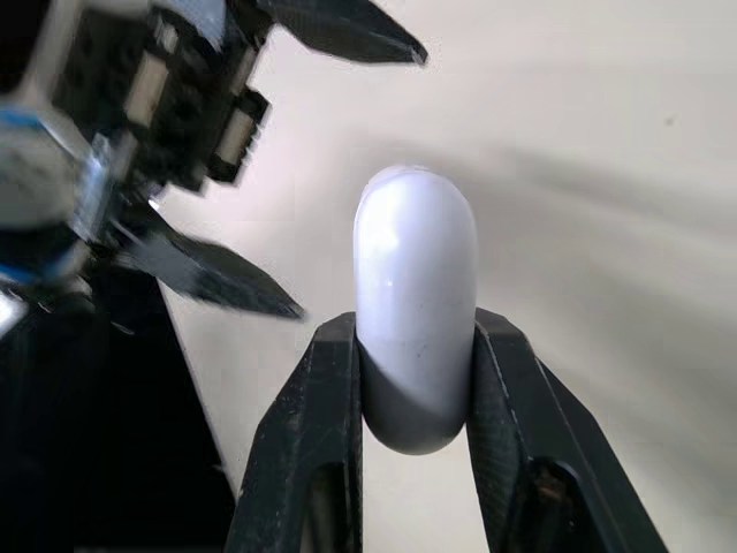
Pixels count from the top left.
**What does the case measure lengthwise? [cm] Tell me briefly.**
around 4.9 cm

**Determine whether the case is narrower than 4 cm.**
Yes

